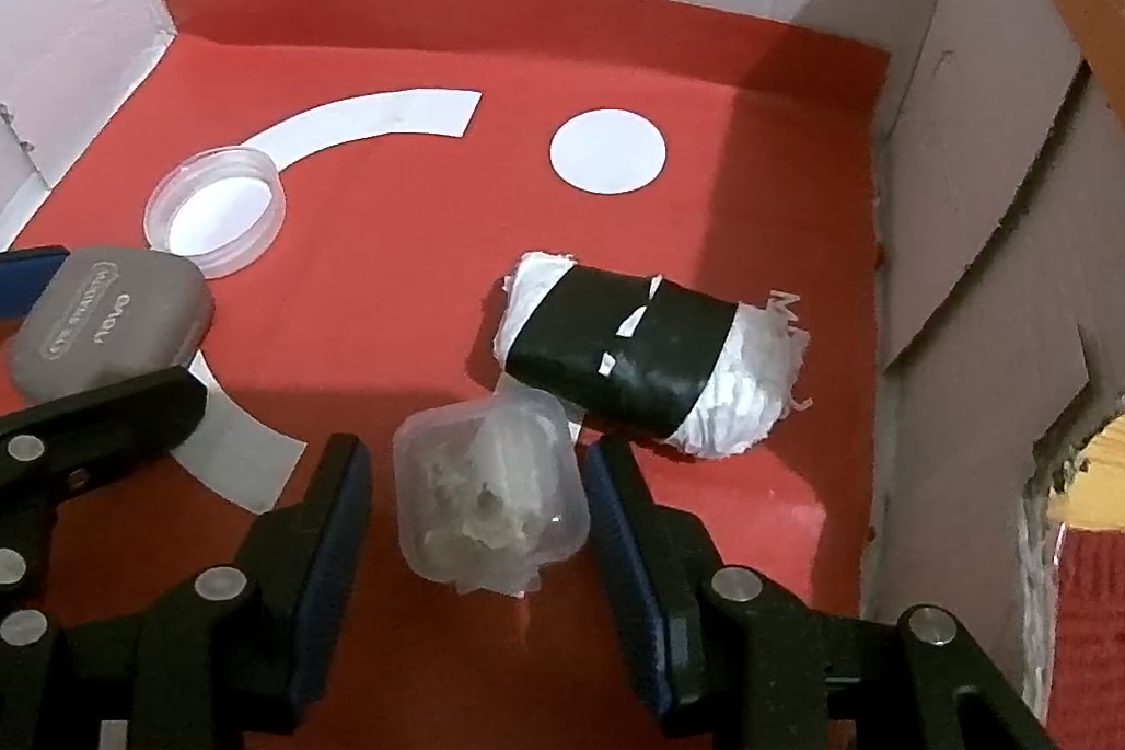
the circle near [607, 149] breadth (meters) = 0.033
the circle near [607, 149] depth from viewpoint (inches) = 7.2
